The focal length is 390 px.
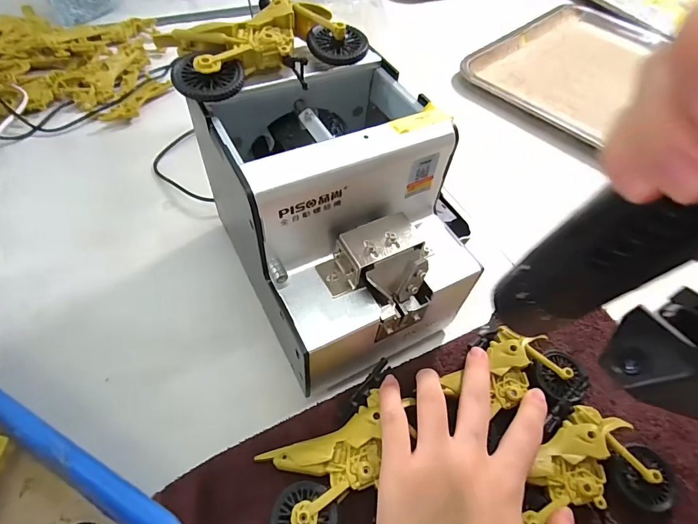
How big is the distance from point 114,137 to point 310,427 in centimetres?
36.4

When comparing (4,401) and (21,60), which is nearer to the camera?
(4,401)

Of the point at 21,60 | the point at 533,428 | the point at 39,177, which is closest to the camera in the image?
the point at 533,428

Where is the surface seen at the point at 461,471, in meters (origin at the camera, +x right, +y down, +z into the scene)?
(0.059, 0.110, 0.205)

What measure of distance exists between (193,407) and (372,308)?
0.471 feet

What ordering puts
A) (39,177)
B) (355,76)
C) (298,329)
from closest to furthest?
1. (298,329)
2. (355,76)
3. (39,177)

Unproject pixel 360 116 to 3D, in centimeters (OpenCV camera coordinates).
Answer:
(0.8, -10.8, 28.9)

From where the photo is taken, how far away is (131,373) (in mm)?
276

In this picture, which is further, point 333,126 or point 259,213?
point 333,126

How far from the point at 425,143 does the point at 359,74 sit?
8.6 cm

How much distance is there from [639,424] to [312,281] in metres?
0.247

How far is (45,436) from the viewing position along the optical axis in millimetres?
219

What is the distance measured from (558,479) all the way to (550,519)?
0.026 meters

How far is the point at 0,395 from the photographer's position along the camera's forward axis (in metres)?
0.228

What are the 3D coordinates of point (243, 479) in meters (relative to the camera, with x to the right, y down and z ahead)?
(-0.063, 0.130, 0.233)

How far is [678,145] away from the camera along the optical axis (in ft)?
0.306

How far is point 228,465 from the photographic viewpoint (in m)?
0.238

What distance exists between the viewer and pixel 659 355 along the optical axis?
151 mm

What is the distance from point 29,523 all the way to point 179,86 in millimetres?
254

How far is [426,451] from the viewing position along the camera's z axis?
216mm

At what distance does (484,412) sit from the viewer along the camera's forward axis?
234mm

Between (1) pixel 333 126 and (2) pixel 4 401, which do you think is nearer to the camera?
(2) pixel 4 401

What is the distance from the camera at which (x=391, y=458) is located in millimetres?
218
